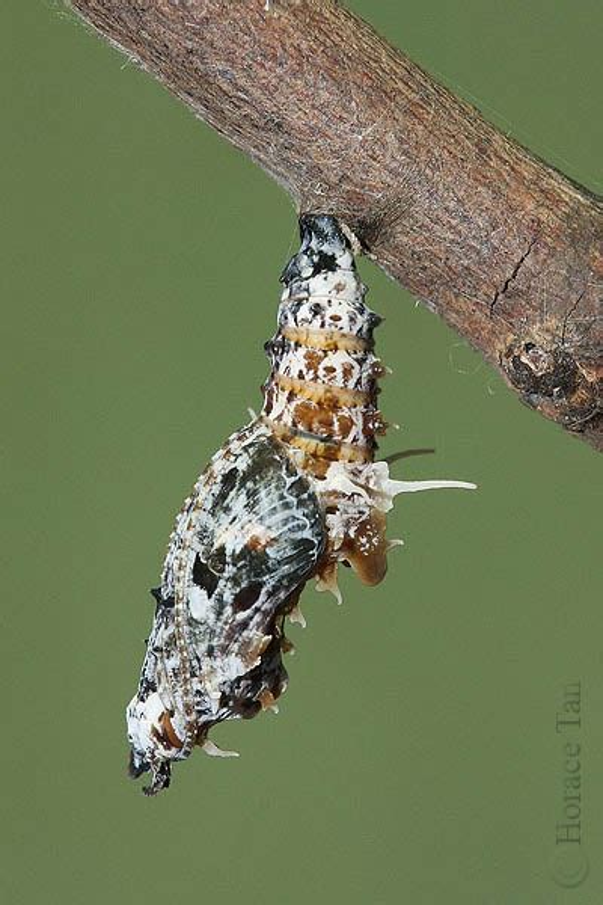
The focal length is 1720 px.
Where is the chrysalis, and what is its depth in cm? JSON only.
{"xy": [272, 515], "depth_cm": 5.8}
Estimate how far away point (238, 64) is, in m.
0.05
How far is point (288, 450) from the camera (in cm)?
5.9
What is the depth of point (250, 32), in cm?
5.1
